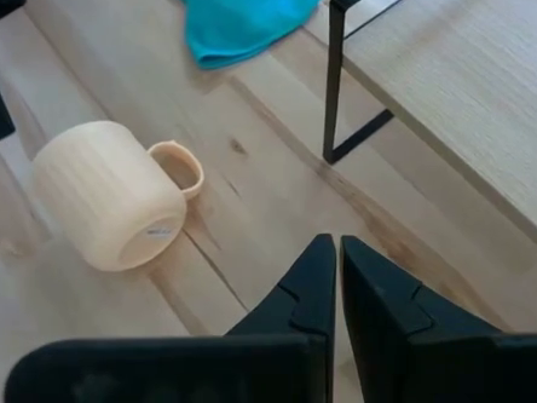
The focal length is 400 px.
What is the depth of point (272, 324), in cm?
6.0
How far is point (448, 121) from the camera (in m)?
0.205
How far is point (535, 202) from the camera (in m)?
0.187
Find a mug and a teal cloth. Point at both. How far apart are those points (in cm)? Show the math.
Mug: pixel (104, 186), depth ≈ 26.6 cm
Teal cloth: pixel (249, 3), depth ≈ 40.3 cm
Offset in the image plane ≈ 20.3 cm
Depth offset = 40.3 - 26.6 = 13.7 cm
Distance = sqrt(offset in the image plane^2 + depth offset^2) = sqrt(20.3^2 + 13.7^2) = 24.5 cm
